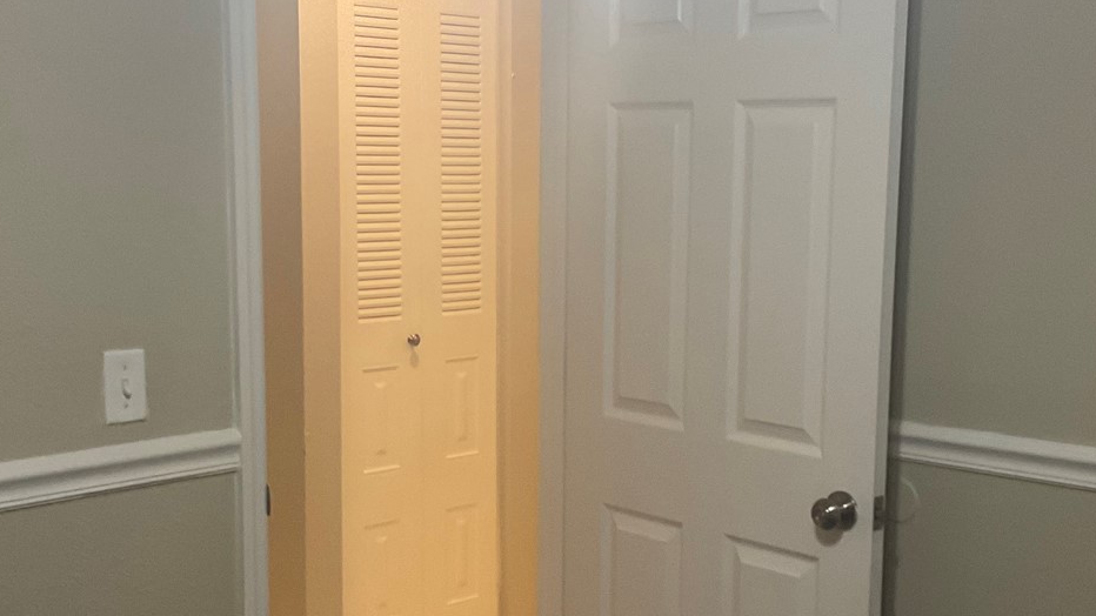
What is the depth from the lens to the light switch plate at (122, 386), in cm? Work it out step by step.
Edges: (123, 349), (127, 423)
True span across the line of sight ~ 11.6 cm
Span in the image = sqrt((127 - 123)**2 + (423 - 349)**2) = 74 px
Focal length ~ 1580 px
Depth = focal length * true span / span in the image = 1580 * 11.6 / 74 = 247.7 cm
